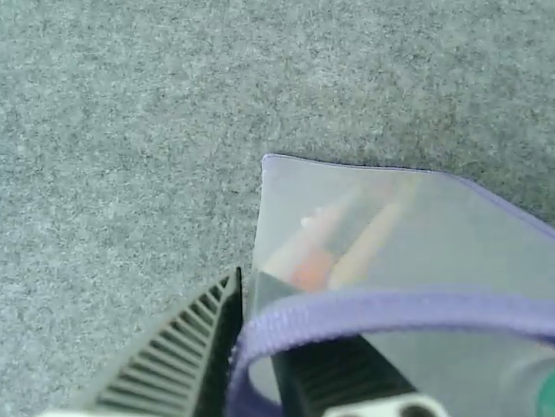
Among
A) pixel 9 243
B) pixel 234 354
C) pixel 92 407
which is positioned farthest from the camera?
pixel 9 243

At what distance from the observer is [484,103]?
0.294 meters

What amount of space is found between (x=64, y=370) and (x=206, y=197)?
0.460 ft

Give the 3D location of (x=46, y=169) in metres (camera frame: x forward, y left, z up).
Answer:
(0.290, 0.155, 0.026)

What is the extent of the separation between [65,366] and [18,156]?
14.3cm

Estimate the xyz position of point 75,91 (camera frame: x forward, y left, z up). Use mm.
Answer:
(299, 140, 81)

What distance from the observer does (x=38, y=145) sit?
29.3 centimetres

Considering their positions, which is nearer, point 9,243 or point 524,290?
point 524,290

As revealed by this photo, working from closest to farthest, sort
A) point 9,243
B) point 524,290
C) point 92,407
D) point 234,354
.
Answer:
point 92,407
point 234,354
point 524,290
point 9,243

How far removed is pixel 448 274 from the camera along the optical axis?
0.867 feet

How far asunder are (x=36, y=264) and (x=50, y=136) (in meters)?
0.087

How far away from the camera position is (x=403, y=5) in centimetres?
30.6

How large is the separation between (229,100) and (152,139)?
5.9cm

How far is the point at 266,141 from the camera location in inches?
11.47

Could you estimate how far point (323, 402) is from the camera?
78mm

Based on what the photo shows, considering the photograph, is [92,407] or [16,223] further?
[16,223]

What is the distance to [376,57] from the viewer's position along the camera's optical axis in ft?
0.985

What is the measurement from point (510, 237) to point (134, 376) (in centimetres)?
25.4

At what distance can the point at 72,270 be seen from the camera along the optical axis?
0.279 meters

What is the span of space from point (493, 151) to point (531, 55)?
76 mm

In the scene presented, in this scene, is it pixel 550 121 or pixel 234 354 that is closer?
pixel 234 354

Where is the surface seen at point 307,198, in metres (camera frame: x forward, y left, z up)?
(0.277, -0.020, 0.007)

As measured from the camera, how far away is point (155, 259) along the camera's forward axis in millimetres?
279
